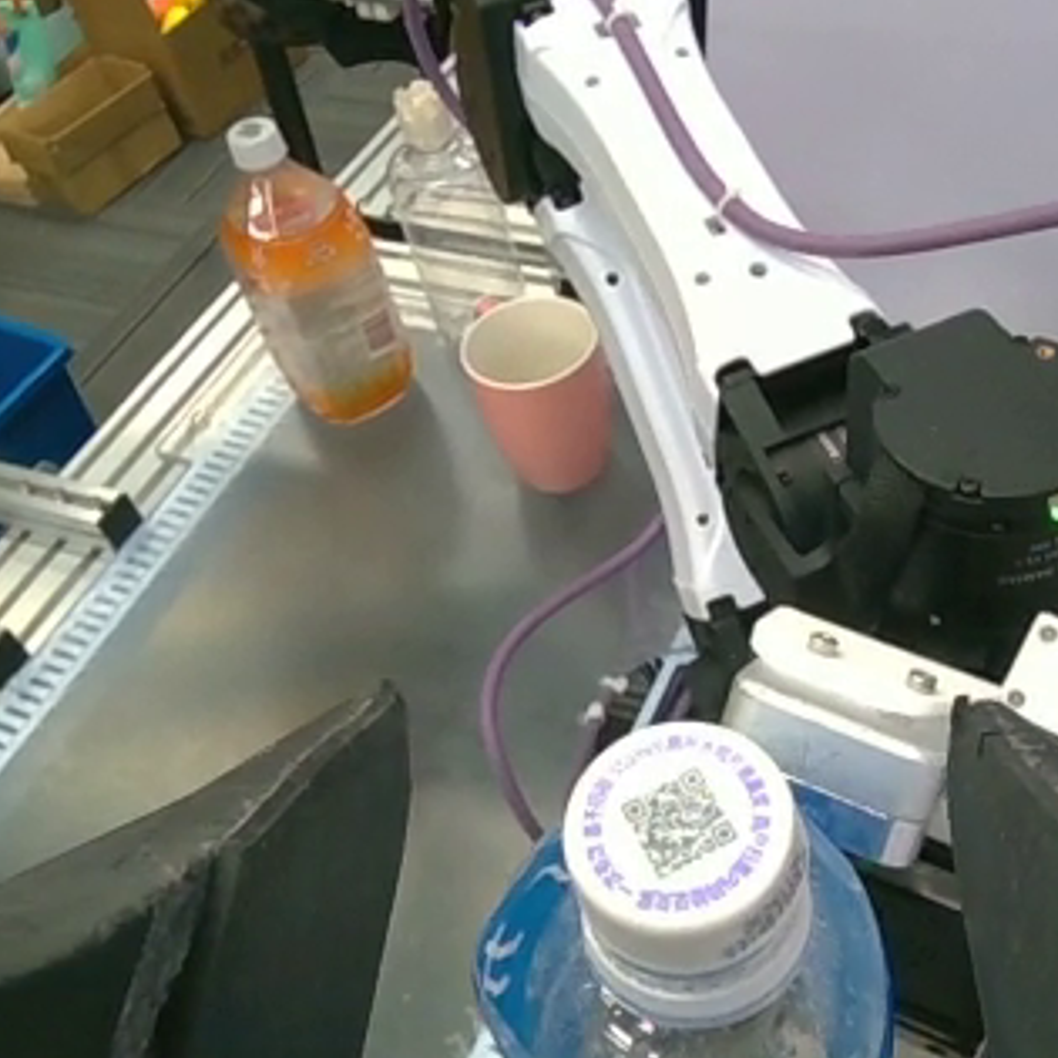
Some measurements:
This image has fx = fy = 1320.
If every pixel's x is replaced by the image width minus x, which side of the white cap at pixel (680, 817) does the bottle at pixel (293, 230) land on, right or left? right
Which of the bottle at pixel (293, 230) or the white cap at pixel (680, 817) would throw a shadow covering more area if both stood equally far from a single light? the bottle
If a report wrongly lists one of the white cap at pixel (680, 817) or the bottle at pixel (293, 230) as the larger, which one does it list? the white cap
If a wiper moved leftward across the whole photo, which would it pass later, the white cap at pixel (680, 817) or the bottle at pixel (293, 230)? the bottle
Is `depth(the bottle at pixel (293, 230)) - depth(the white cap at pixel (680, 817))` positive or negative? positive
